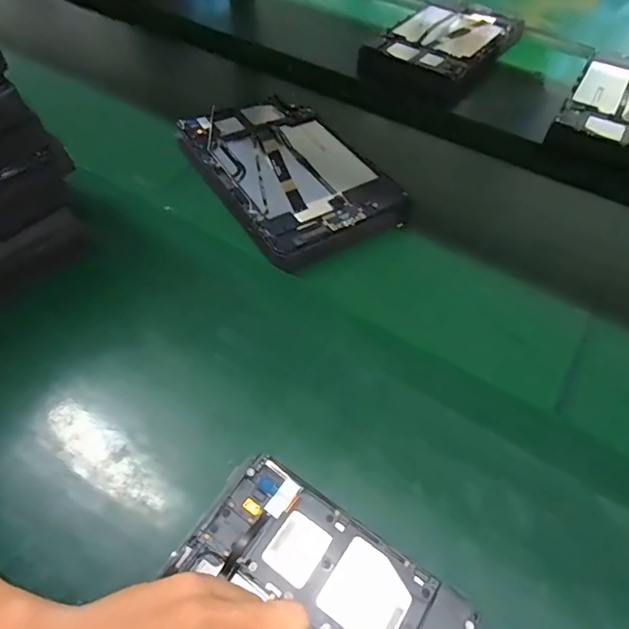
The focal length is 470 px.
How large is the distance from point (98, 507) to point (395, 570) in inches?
7.49

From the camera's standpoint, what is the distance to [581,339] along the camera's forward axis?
1.337ft

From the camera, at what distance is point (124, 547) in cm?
29.1

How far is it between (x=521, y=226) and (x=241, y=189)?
22.89 inches

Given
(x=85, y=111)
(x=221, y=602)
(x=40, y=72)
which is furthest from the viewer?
(x=85, y=111)

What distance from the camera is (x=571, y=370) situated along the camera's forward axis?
0.390 m

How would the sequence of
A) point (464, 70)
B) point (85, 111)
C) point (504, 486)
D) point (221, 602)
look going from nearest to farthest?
point (221, 602) < point (504, 486) < point (85, 111) < point (464, 70)

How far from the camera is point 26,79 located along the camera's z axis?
34.0cm

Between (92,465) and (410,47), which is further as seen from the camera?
(410,47)

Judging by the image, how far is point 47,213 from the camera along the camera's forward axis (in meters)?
0.396

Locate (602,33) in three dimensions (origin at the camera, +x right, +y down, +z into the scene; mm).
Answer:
(565, -551, 926)

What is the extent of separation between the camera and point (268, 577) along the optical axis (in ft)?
0.862

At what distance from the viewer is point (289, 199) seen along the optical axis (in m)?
0.463

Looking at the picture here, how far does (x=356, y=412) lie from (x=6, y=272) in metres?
0.310

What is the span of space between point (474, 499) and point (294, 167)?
0.353 metres

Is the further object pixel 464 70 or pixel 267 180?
pixel 464 70

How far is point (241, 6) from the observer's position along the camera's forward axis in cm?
105.9

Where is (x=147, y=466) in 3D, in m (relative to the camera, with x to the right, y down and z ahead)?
(-0.114, 0.104, 0.322)

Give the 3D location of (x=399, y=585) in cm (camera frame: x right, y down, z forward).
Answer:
(4.7, 15.1, 26.2)

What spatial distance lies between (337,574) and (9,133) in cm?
37.0

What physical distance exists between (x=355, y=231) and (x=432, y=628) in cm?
31.9

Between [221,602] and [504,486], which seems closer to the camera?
[221,602]

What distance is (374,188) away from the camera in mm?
469
